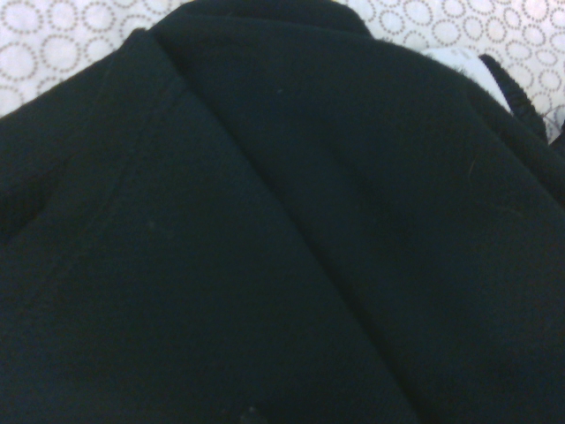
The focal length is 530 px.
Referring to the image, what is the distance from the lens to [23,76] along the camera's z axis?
0.249m

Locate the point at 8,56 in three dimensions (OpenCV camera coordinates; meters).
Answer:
(-0.127, -0.070, 0.248)

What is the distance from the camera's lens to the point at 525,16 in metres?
0.289

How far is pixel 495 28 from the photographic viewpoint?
11.25 inches

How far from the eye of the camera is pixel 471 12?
0.936 feet

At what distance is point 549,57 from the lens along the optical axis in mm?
287

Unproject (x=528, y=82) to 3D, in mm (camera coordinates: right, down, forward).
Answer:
(128, -66, 284)

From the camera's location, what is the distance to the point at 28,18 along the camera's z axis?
0.250 metres

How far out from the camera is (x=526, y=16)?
289 mm

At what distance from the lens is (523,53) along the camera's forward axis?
0.939 ft

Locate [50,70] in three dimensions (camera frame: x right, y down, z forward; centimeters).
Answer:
(-10.8, -6.4, 25.0)

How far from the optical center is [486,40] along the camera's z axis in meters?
0.285
